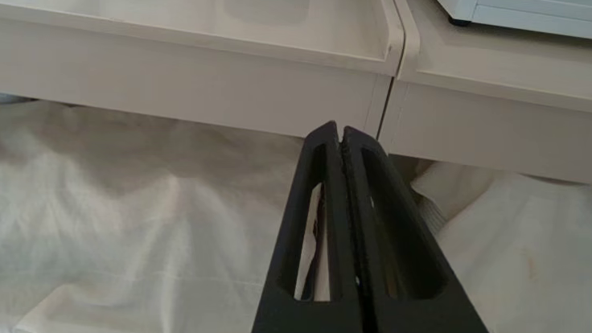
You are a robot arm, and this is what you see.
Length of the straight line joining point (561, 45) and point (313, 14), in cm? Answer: approximately 31.1 cm
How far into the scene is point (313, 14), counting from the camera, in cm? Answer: approximately 61.0 cm
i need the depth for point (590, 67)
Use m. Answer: approximately 0.601 m
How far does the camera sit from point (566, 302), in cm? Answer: approximately 80.8 cm
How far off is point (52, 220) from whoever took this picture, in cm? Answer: approximately 79.6 cm
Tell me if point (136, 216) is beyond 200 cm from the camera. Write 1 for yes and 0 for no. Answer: 0
